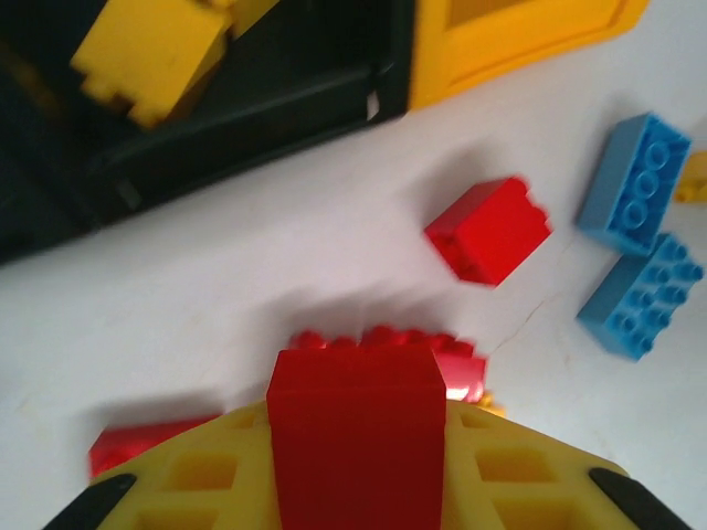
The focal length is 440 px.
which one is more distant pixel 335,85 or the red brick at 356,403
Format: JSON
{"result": "pixel 335,85"}
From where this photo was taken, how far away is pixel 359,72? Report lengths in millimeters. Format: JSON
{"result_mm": 147}
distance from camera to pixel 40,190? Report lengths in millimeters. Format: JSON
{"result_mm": 122}
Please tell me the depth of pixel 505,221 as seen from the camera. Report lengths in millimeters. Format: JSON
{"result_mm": 183}
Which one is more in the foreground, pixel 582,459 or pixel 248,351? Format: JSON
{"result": "pixel 582,459"}
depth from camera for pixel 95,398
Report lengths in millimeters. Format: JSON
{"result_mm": 174}
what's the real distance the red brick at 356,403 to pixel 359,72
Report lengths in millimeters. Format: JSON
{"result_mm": 118}
